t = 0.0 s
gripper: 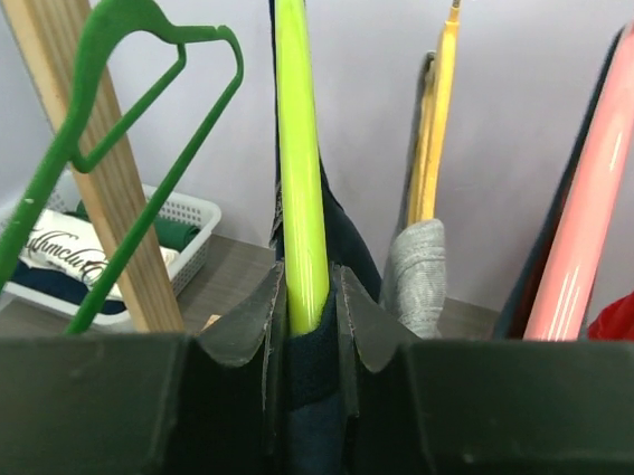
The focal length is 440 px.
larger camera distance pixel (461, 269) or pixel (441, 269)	pixel (461, 269)
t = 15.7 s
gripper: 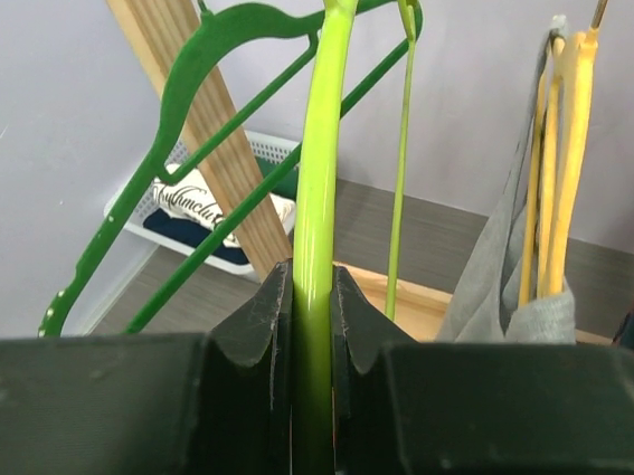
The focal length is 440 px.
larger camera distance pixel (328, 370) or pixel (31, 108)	pixel (31, 108)
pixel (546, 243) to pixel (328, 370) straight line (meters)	0.117
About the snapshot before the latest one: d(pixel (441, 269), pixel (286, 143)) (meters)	0.068
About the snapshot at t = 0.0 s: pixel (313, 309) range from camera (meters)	0.115
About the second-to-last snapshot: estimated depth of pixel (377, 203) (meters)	0.657
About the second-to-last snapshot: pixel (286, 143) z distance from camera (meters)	0.132
